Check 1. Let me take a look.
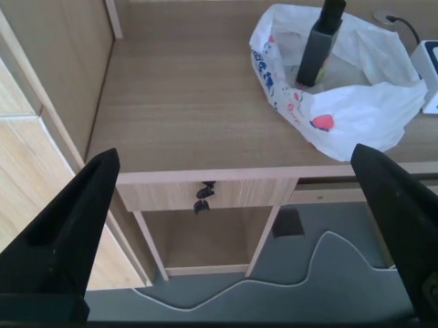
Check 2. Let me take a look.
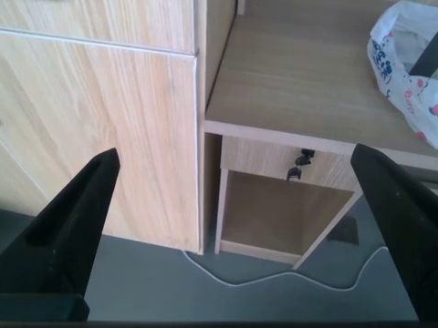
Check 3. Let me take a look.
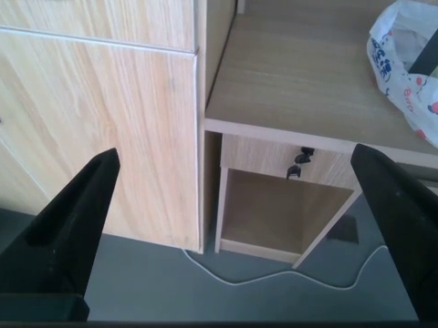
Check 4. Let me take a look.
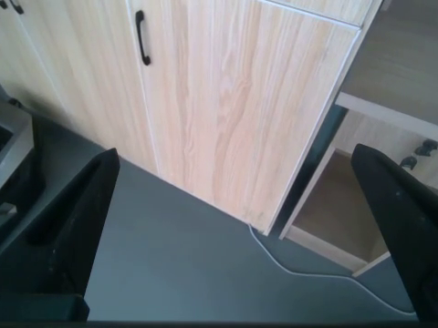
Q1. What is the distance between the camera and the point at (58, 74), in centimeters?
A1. Maybe 90 cm.

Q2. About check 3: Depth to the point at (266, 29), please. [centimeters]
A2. That's 64 cm.

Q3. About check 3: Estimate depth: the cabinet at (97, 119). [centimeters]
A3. Depth: 53 cm.

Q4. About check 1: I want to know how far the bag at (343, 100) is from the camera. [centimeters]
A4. Around 38 cm.

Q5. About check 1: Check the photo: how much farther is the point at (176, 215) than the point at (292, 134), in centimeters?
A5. Around 52 cm deeper.

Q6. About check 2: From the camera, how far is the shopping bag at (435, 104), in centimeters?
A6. 43 cm or so.

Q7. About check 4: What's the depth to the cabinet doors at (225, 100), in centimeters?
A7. That's 67 cm.

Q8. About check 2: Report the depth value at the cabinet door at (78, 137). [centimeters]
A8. It's about 57 cm away.

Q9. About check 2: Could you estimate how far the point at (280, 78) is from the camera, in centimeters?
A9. The depth is 55 cm.

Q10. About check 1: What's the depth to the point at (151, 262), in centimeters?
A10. Looks like 92 cm.

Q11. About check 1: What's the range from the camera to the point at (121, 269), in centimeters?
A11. Approximately 76 cm.

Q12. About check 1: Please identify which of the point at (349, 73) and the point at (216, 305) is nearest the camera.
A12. Pretty sure it's the point at (349, 73).

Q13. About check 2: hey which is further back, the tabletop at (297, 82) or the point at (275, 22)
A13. It would be the point at (275, 22).

